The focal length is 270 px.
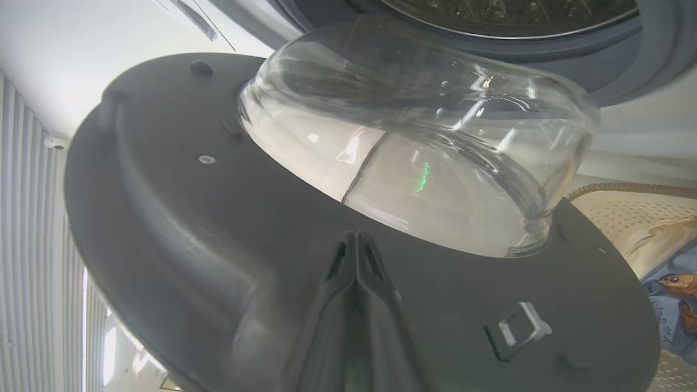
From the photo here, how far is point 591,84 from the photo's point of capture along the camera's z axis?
0.245 meters

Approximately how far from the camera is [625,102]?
0.743 ft

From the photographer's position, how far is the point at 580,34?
0.271 meters

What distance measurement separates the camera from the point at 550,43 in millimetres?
286
